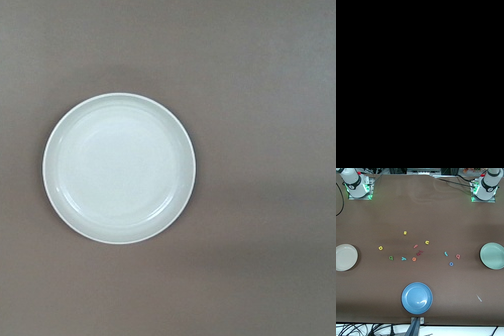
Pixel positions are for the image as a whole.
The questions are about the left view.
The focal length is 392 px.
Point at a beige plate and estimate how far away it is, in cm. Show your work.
Pixel: (119, 168)
Opposite edges: (42, 168), (196, 168)
Size in the image = 196 − 42 = 154 px
Physical size ≈ 20.0 cm
Distance from the camera = focal length × physical size / size in the image = 392 × 20.0 / 154 = 50.9 cm
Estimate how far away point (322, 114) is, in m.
0.512
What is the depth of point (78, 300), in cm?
58.7
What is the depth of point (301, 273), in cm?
57.5
